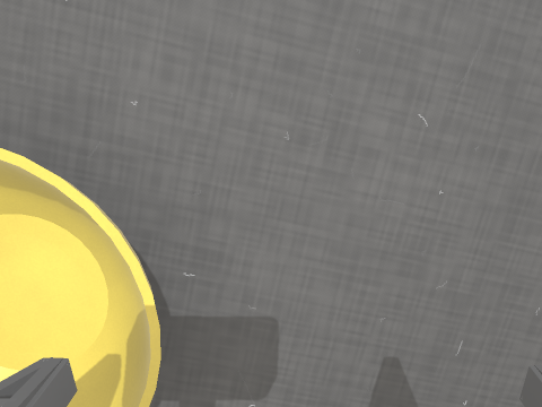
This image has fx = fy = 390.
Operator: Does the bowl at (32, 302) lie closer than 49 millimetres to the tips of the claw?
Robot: nope
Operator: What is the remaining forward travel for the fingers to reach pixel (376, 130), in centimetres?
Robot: 8.0 centimetres
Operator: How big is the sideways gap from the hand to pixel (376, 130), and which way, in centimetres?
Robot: right 3.0 centimetres
